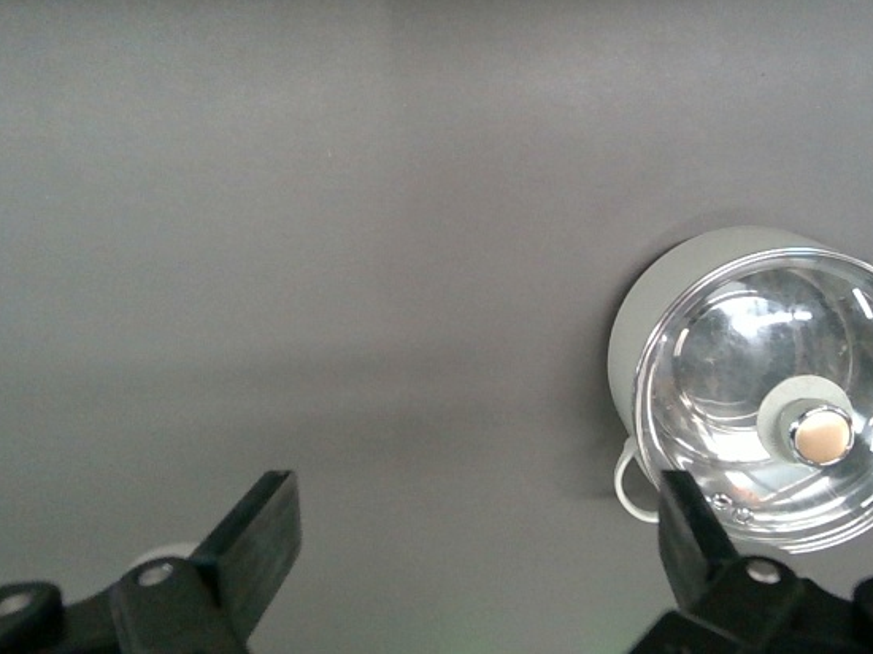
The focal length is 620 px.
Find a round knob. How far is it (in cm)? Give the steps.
Pixel: (816, 435)
Endpoints: (801, 458), (844, 416)
Size in the image = sqrt((844 - 801)**2 + (458 - 416)**2) = 60 px
Actual size ~ 4.1 cm
Distance = focal length * actual size / size in the image = 620 * 4.1 / 60 = 42.4 cm
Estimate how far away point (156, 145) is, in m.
0.566
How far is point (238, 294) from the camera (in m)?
0.591
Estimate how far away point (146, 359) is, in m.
0.603
